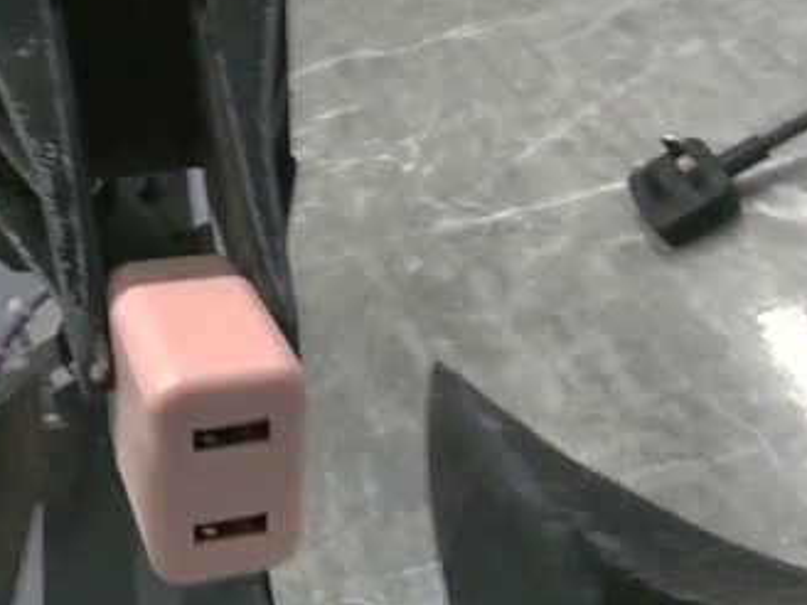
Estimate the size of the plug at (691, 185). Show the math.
Actual size: about 3.9 cm
Endpoints: (649, 228), (720, 157)
Size in pixels = sqrt((720 - 649)^2 + (228 - 157)^2) = 100 px
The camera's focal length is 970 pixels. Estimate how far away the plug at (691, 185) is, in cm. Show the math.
Depth = focal length * actual size / size in pixels = 970 * 3.9 / 100 = 37.8 cm
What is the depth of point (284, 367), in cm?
14.7
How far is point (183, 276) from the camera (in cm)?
17.1
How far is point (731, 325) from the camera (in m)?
0.363
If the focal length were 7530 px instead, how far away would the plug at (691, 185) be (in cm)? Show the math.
Depth = focal length * actual size / size in pixels = 7530 * 3.9 / 100 = 293.7 cm
